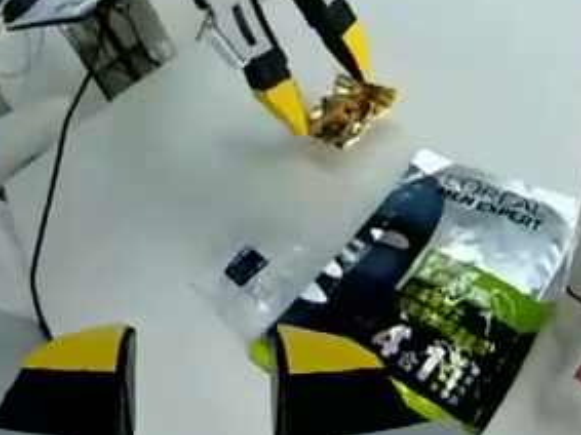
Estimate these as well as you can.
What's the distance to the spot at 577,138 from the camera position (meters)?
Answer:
0.228 meters.
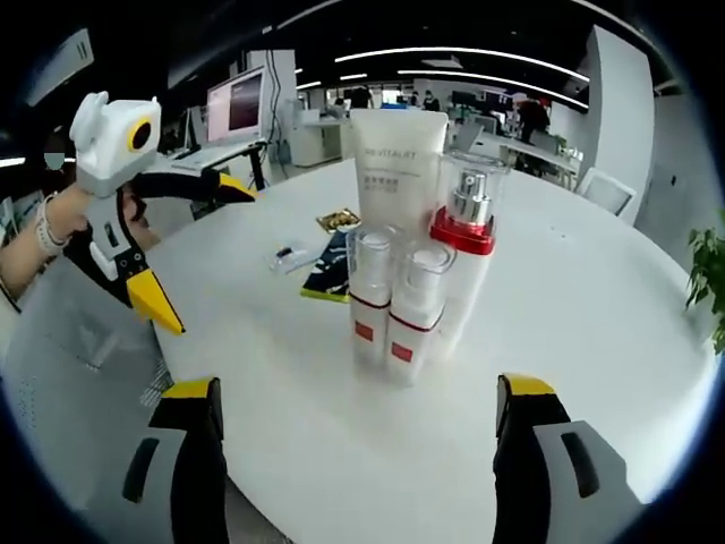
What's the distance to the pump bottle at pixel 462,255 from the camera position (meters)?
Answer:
0.121 meters.
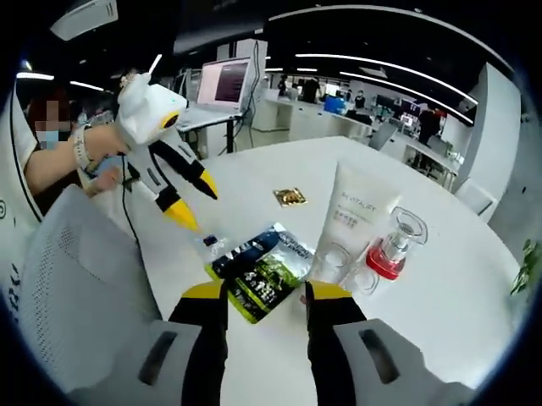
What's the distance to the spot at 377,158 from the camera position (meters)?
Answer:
0.785 meters.
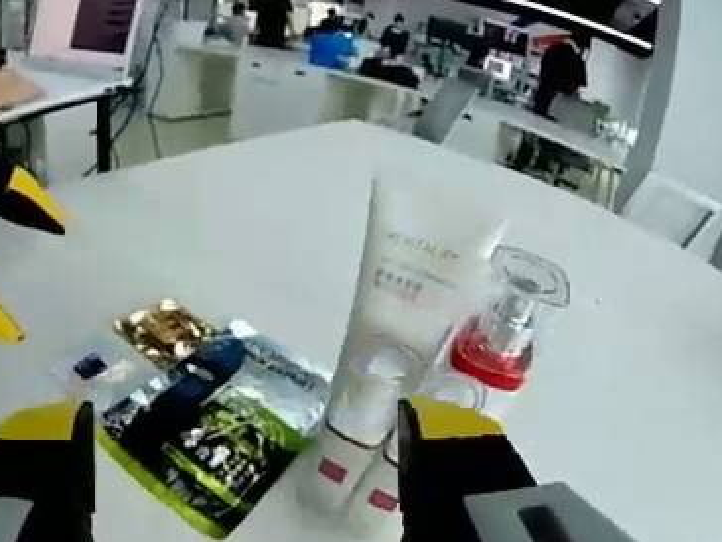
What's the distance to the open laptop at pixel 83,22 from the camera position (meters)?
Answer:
0.525 meters.
